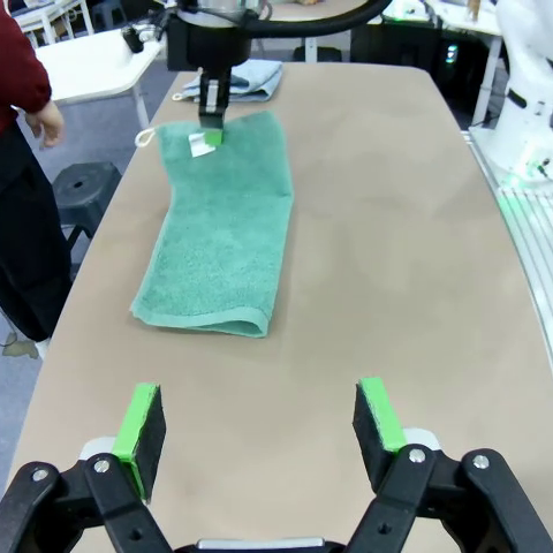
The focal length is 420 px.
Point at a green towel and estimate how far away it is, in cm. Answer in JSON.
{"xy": [226, 230], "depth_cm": 55.3}
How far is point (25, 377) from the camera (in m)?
1.42
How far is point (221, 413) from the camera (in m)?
0.41
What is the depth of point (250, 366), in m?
0.43
